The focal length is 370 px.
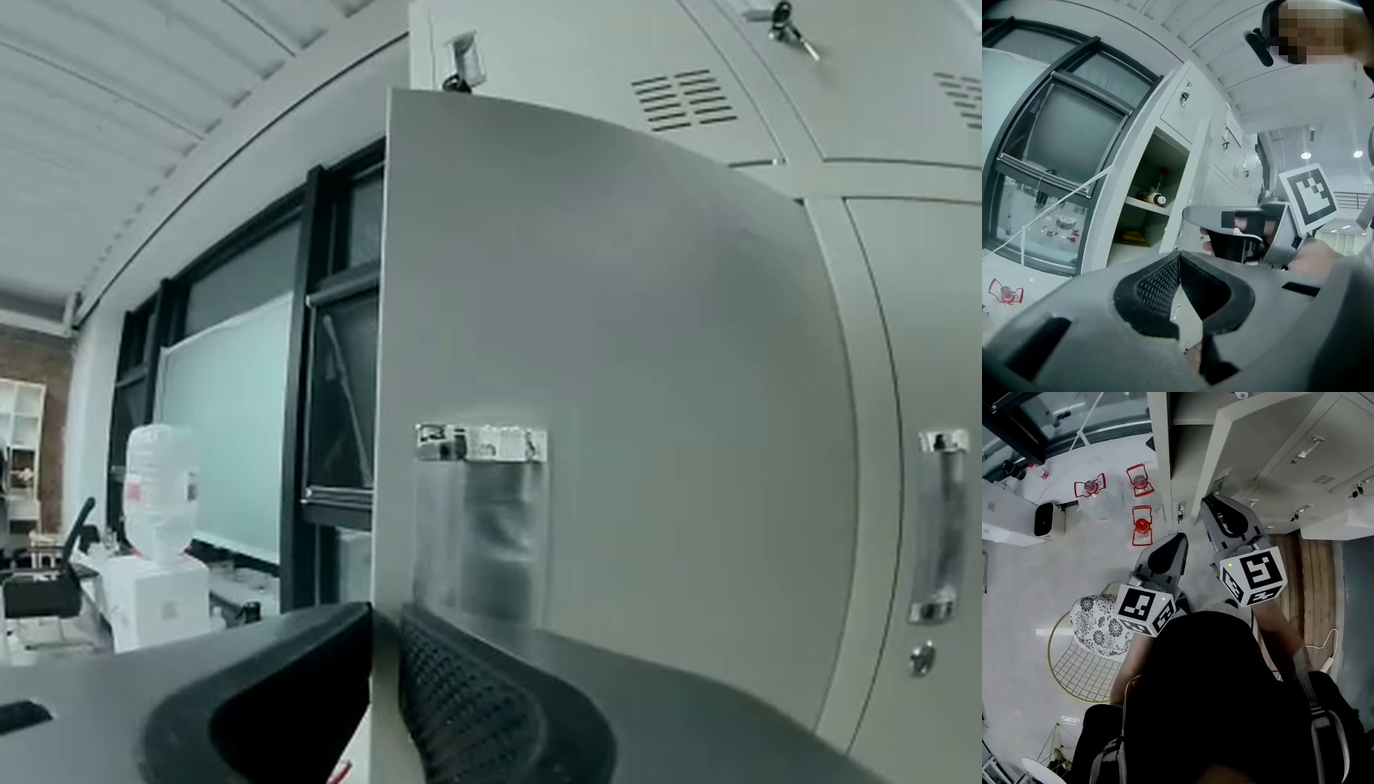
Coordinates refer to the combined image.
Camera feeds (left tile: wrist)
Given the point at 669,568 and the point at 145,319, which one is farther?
the point at 145,319

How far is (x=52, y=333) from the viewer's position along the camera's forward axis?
1998 mm

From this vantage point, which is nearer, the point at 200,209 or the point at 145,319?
the point at 200,209

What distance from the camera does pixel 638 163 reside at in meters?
0.172

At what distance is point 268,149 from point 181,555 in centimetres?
181.3

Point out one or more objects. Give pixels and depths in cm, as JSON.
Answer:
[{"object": "small chrome handle", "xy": [477, 445], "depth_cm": 12.1}]

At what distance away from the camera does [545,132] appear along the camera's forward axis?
0.517ft

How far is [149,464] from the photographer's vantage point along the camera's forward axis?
844 millimetres

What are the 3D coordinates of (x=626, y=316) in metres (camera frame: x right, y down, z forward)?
(0.055, -0.030, 0.152)

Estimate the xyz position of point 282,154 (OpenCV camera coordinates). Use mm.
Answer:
(-904, -1167, 1403)

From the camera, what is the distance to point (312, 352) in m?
1.327

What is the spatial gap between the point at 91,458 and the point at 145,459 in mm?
2429

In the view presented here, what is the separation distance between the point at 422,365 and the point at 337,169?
1.879 meters

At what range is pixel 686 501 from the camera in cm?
14.9

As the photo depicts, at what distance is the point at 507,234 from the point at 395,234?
0.140 feet

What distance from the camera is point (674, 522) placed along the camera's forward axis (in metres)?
0.146

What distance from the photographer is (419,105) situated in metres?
0.142

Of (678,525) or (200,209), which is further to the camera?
(200,209)
